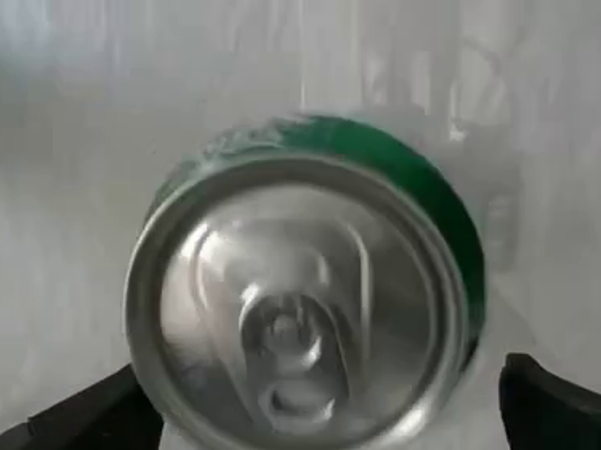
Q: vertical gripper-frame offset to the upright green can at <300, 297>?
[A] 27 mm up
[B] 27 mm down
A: A
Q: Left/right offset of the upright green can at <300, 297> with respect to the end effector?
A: 8 mm to the left.
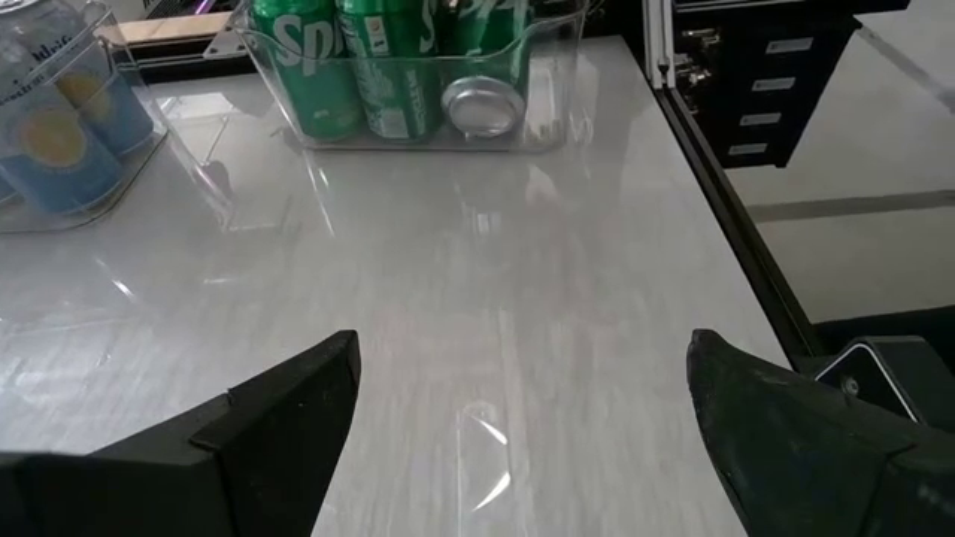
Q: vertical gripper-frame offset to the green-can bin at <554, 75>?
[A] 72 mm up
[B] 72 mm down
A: A
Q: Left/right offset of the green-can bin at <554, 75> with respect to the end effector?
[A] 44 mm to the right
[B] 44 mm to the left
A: A
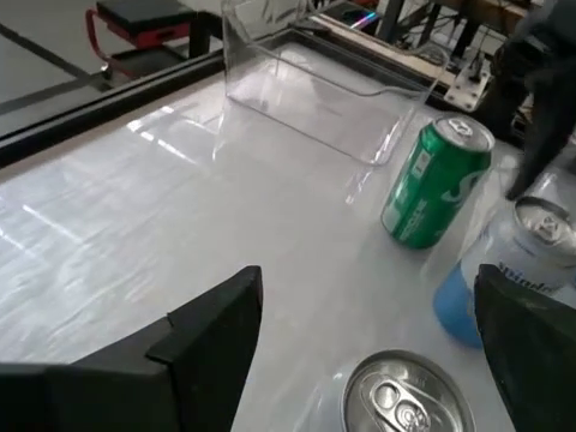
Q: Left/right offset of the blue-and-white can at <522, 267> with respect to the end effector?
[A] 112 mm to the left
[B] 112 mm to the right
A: B
